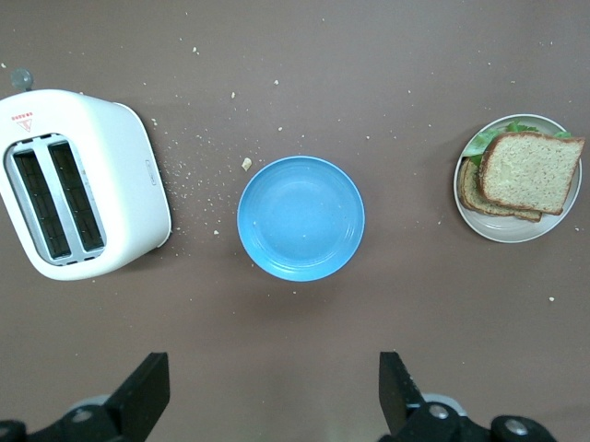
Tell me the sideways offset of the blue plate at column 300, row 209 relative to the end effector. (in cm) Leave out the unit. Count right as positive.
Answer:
+1.3
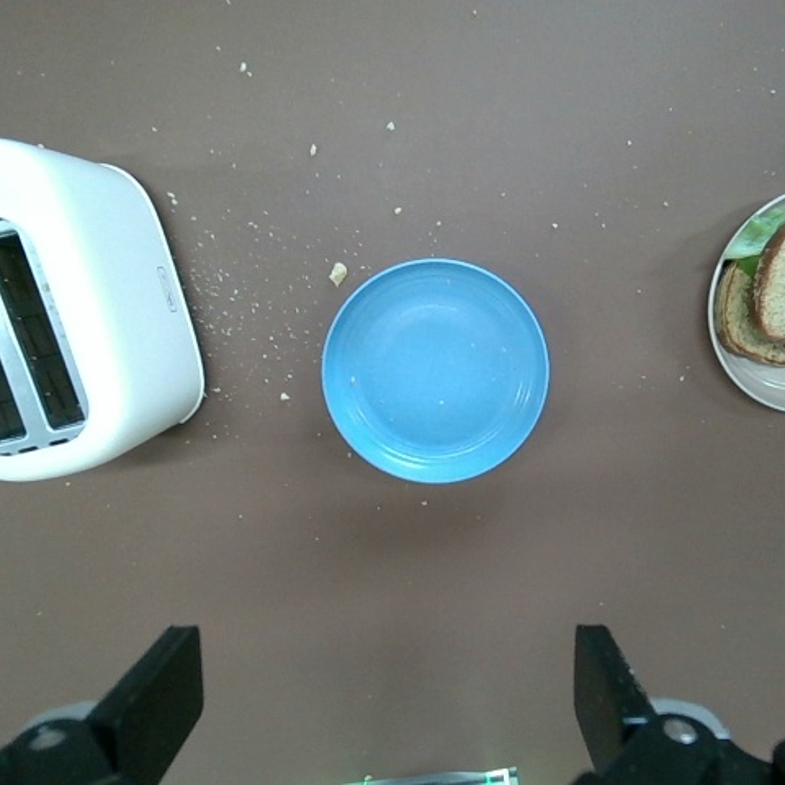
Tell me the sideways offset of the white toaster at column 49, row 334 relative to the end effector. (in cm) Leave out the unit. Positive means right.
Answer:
-25.0
